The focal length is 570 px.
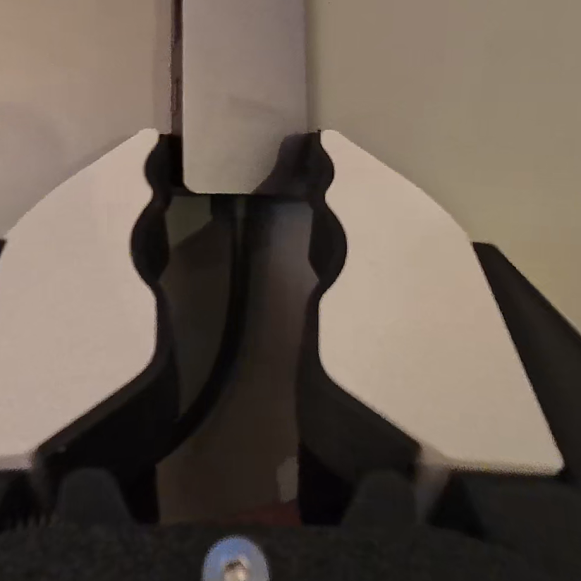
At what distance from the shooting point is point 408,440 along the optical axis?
70 millimetres

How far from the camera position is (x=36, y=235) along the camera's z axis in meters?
0.090

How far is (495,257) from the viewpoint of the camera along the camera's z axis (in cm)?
9.4

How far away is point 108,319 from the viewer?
79 mm

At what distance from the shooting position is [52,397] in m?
0.070

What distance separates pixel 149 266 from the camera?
4.02 inches
